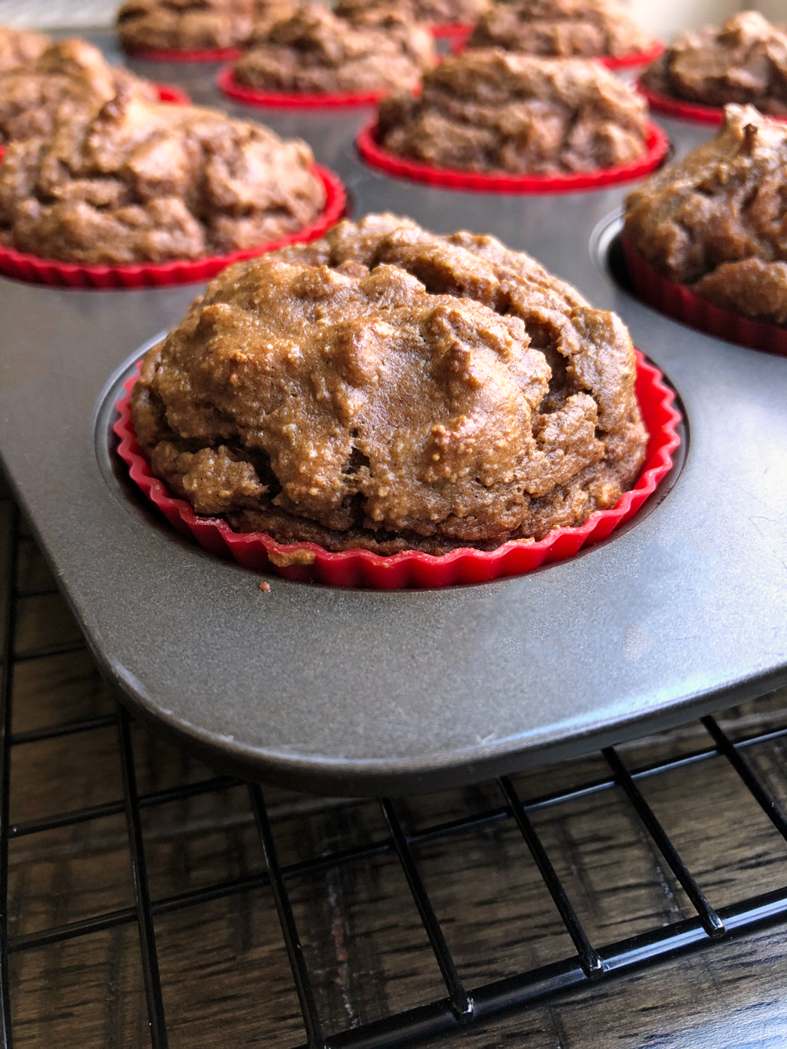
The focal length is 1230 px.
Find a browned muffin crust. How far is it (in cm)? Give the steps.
Pixel: (393, 394)
Edges: (137, 390), (636, 403)
Apparent size = √((636 - 137)² + (403 - 390)²) = 499 px
Actual size ≈ 6.3 cm
Depth = focal length · actual size / apparent size = 1230 · 6.3 / 499 = 15.5 cm
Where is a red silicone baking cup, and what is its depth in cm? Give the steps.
Pixel: (412, 560)
Edges: (182, 531), (652, 493)
Apparent size = √((652 - 182)² + (531 - 493)²) = 472 px
Actual size ≈ 5.8 cm
Depth = focal length · actual size / apparent size = 1230 · 5.8 / 472 = 15.1 cm
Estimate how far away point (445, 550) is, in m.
0.151
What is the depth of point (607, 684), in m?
0.134
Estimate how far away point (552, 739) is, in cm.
13.0
